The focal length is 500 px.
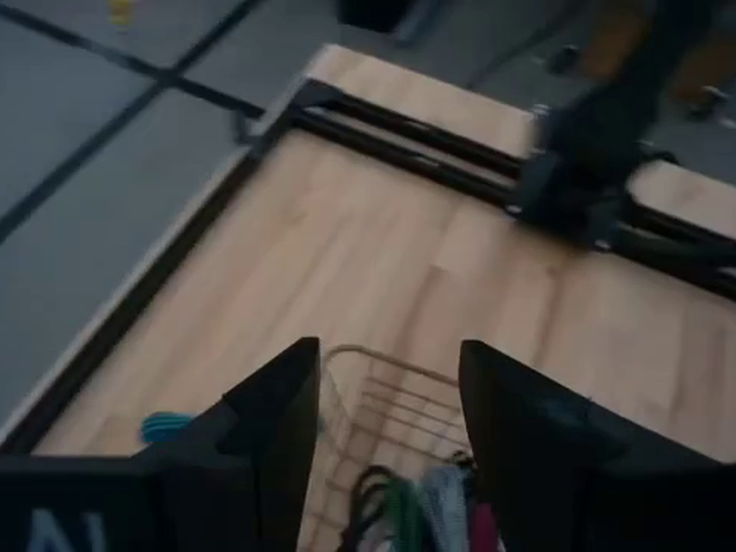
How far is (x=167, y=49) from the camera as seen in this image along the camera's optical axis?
6.651ft

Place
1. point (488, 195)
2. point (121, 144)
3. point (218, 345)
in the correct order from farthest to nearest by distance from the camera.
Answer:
point (121, 144), point (488, 195), point (218, 345)

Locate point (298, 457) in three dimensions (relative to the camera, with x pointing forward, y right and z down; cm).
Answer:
(8.1, -1.2, 3.0)

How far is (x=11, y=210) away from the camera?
5.116 ft

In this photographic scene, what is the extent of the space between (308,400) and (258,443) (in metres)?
0.026

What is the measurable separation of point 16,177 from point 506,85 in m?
1.841

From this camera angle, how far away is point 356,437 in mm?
465

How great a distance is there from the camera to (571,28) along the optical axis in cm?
223.7

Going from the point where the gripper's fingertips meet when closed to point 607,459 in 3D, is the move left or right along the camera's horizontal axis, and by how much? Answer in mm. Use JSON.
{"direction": "right", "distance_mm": 22}

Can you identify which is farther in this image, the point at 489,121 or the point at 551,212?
the point at 489,121

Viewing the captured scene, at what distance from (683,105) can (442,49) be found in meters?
0.985

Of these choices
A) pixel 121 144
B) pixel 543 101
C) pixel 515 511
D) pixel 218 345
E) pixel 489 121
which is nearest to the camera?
pixel 515 511

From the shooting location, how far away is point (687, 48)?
444mm

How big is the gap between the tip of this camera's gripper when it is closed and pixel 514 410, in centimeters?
3.4

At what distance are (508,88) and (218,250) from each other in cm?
177.4

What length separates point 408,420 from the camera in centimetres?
47.7

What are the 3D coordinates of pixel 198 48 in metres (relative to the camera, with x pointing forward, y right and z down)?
(2.046, -0.708, -0.950)

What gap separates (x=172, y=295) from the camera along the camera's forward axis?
1.721 feet

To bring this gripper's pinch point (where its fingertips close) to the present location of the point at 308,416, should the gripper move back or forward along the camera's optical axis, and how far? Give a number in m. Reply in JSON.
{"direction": "back", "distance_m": 0.021}

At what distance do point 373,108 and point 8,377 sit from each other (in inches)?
48.96

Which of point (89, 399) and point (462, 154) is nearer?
point (89, 399)

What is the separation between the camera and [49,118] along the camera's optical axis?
1781 mm

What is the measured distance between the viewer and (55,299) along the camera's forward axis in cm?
140.7

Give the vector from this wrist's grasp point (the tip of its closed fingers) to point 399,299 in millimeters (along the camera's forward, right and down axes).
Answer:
(435, 27, 6)

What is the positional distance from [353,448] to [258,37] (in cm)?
207.7

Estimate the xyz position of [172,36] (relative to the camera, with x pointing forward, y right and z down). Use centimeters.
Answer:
(207.6, -83.1, -101.8)
